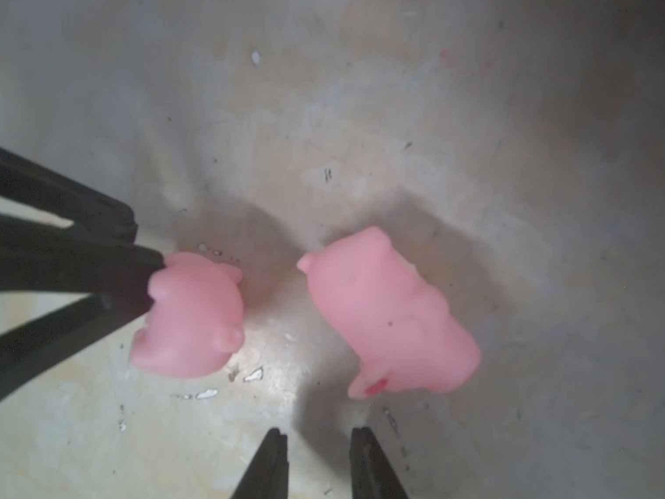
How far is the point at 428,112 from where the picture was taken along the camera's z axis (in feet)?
0.307

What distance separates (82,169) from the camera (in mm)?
118

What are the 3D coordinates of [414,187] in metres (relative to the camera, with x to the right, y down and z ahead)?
(0.026, -0.018, 0.095)

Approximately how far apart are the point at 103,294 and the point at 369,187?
0.079 meters

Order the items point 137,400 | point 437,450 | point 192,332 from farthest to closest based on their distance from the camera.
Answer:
point 137,400
point 437,450
point 192,332

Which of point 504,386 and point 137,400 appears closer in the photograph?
point 504,386

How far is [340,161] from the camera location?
0.099m

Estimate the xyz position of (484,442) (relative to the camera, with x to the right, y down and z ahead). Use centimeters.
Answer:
(4.8, 5.6, 9.2)

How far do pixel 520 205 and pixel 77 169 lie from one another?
164 millimetres

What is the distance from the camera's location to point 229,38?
0.343 feet

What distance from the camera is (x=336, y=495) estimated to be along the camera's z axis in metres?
0.102

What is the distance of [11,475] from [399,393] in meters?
0.187

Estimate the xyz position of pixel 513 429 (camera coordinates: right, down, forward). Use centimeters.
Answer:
(5.5, 5.1, 9.1)

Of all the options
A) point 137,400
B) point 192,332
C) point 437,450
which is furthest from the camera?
point 137,400

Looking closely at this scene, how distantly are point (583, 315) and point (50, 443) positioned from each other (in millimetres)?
213

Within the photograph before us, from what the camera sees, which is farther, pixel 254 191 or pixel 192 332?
pixel 254 191

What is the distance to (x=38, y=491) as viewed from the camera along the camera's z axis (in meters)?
0.127

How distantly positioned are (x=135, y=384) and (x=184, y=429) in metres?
0.027

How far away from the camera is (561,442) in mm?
89

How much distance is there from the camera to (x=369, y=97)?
0.096 meters

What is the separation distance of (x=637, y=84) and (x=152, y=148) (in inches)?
6.02

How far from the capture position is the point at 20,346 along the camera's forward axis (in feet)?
0.197

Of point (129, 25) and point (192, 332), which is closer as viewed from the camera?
point (192, 332)
